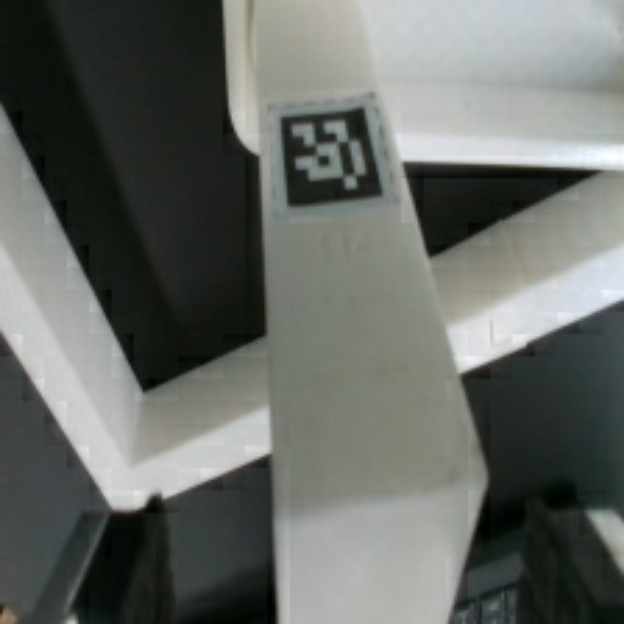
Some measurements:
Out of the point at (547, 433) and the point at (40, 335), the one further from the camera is the point at (547, 433).
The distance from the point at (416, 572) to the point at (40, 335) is 18.9 centimeters.
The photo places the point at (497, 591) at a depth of 33.0 centimeters.
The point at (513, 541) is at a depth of 32.3 centimeters.
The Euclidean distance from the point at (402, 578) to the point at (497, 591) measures 30.5 centimeters.
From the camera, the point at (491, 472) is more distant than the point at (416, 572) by 23.8 centimeters.
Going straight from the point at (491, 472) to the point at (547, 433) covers 3.8 centimeters.
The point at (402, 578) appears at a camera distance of 6.7 centimeters.
